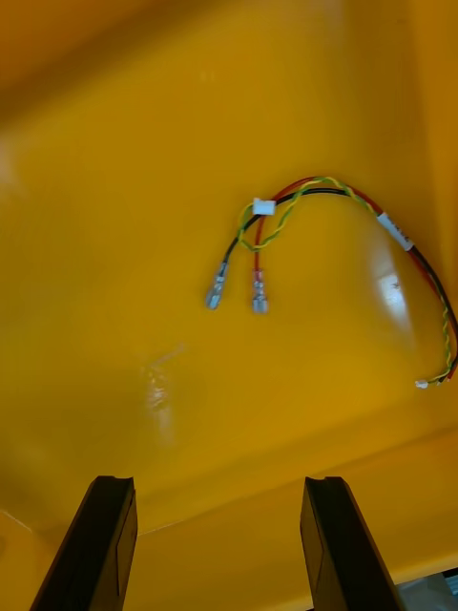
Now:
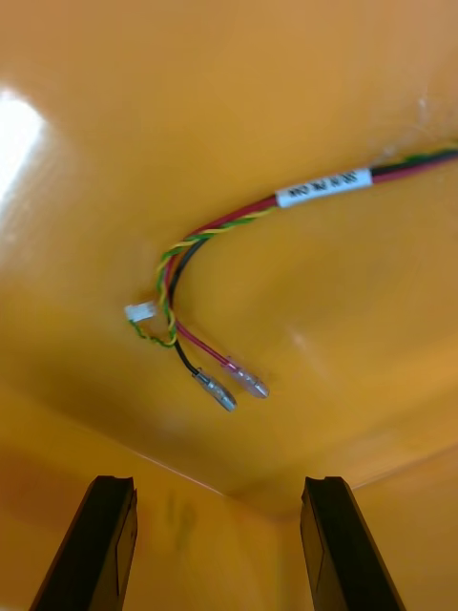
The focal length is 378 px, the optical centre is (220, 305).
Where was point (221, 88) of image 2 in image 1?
[86, 315]
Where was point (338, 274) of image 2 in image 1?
[133, 405]
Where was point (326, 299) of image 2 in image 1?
[125, 416]
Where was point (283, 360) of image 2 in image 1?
[95, 445]
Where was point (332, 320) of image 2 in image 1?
[127, 428]
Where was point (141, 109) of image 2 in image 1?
[43, 311]
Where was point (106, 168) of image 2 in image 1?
[14, 328]
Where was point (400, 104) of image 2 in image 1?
[169, 343]
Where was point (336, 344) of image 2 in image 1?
[128, 441]
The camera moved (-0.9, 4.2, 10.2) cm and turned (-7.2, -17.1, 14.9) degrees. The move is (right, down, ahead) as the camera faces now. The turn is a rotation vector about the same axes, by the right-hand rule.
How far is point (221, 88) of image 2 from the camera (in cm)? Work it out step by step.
In image 1: (86, 315)
Lens distortion: small
With the camera's turn undone = (86, 315) rotated by (7.2, 17.1, -14.9) degrees = (204, 286)
Disparity in y = 286 - 88 = 198 px
Pixels from centre = 286 - 305 = -19 px
Depth = (focal length × move down - pixels from centre × move ahead) / disparity = (378 × 4.2 - (-19) × 10.2) / 198 = (1587.6 - (-193.8)) / 198 = 1781.4 / 198 = 9.0 cm
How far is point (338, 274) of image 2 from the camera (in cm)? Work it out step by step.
In image 1: (133, 405)
Lens distortion: small
With the camera's turn undone = (133, 405) rotated by (7.2, 17.1, -14.9) degrees = (268, 358)
Disparity in y = 358 - 274 = 84 px
Pixels from centre = 358 - 305 = 53 px
Depth = (focal length × move down - pixels from centre × move ahead) / disparity = (378 × 4.2 - 53 × 10.2) / 84 = (1587.6 - 540.6) / 84 = 1047 / 84 = 12.5 cm
